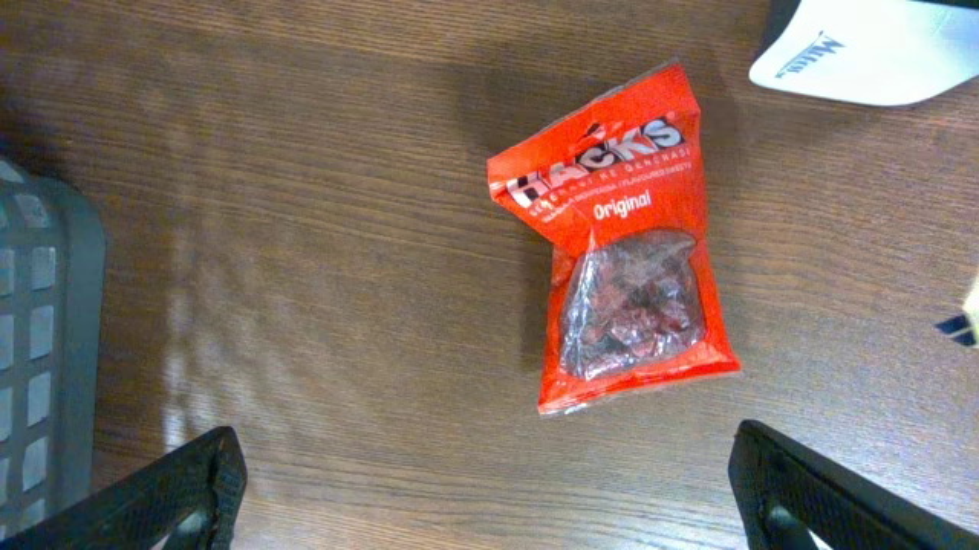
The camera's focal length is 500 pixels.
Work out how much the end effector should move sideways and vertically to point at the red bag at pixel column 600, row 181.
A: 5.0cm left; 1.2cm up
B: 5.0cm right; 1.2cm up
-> B: 5.0cm right; 1.2cm up
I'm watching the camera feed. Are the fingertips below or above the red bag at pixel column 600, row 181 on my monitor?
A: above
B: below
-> B: below
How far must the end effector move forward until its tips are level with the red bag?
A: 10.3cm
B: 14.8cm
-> B: 14.8cm
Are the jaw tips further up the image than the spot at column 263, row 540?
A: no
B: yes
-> B: yes
